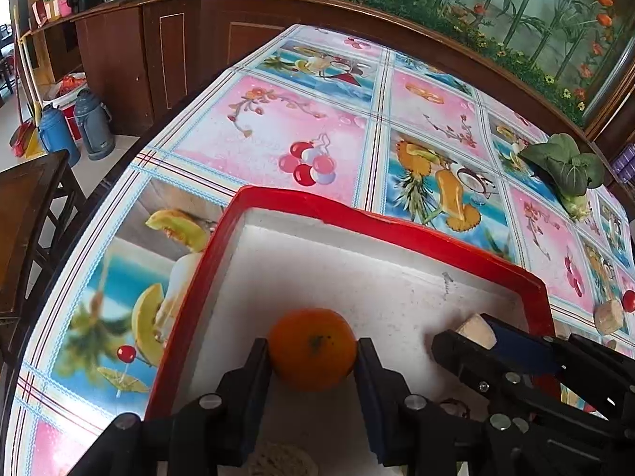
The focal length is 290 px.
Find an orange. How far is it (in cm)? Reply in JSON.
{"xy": [311, 343], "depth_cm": 9.8}
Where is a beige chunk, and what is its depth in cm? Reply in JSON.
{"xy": [474, 329], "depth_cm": 12.5}
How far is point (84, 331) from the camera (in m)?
0.10
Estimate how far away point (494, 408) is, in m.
0.08
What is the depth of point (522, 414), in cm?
7.2
